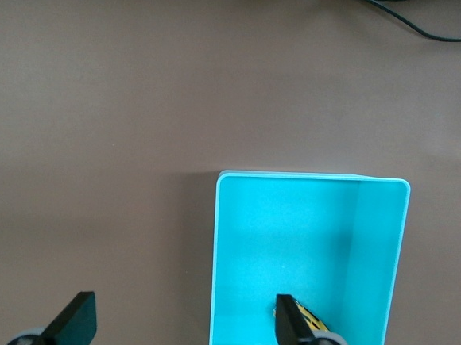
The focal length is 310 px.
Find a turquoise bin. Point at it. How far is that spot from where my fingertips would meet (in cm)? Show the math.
Where the fingertips would meet: pixel (188, 300), depth: about 16.4 cm
Turquoise bin: pixel (315, 237), depth: about 48.4 cm
Forward = object depth - fingertip depth = 48.4 - 16.4 = 32.0 cm
Right of the fingertips: about 17.9 cm
Down from the fingertips: about 1.7 cm
Straight-line distance = sqrt(forward^2 + right^2 + down^2) = sqrt(32.0^2 + 17.9^2 + 1.7^2) = 36.7 cm
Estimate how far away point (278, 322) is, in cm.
14.1
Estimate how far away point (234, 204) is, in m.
0.471
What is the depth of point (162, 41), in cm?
42.7
